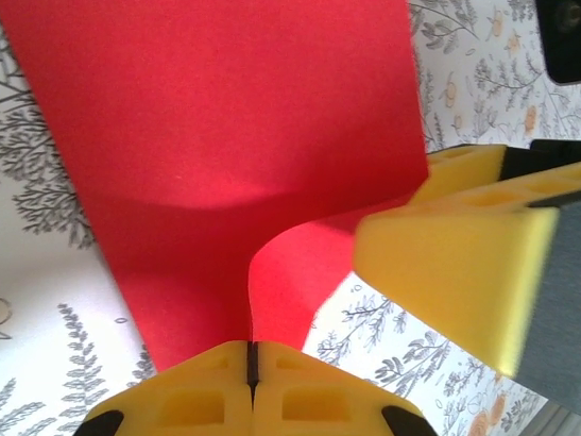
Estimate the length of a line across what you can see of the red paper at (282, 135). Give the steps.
True size ≈ 10.1 cm
Edges: (65, 162), (419, 119)
Size in the image = √((419 − 65)² + (162 − 119)²) = 357 px
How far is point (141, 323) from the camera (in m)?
0.12
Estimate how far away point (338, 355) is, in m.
0.19
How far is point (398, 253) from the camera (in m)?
0.09
